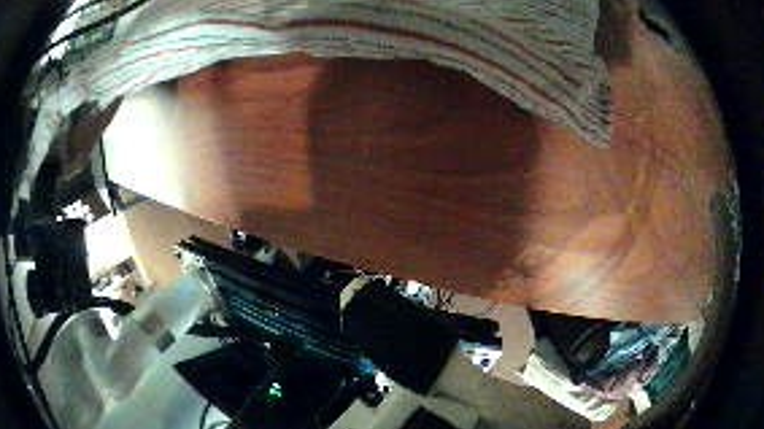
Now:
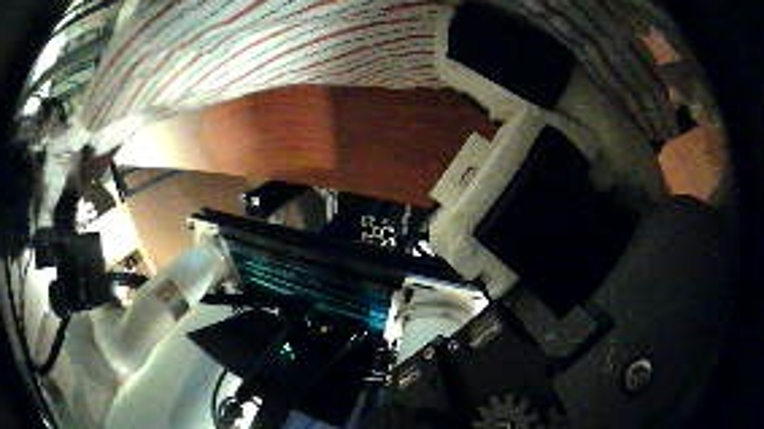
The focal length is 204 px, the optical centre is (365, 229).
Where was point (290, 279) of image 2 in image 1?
[275, 319]
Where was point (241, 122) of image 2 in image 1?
[214, 167]
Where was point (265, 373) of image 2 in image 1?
[252, 414]
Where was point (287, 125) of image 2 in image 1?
[260, 177]
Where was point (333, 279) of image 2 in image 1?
[320, 325]
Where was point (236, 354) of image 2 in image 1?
[222, 390]
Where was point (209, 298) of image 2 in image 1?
[197, 328]
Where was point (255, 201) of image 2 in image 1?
[241, 236]
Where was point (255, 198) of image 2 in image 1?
[241, 233]
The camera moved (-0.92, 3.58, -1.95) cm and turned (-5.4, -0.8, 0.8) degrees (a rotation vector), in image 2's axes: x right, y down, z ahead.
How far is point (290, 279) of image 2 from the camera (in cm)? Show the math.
Same point in image 1: (275, 319)
Lens distortion: too large to triangulate
Depth by eye ≈ 34.0 cm
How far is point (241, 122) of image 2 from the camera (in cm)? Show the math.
Same point in image 1: (214, 167)
Lens distortion: too large to triangulate
Depth by eye ≈ 15.5 cm
